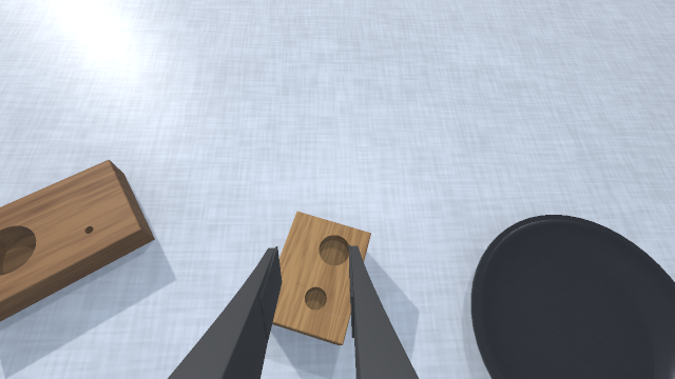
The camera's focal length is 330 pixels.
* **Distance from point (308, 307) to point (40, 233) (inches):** 6.3 inches
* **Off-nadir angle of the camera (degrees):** 26°
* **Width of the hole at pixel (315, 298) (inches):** 0.5 inches
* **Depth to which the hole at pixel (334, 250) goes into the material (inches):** 0.4 inches
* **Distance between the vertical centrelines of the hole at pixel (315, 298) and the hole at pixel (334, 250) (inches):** 1.1 inches
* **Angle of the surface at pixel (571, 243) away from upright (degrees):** 66°
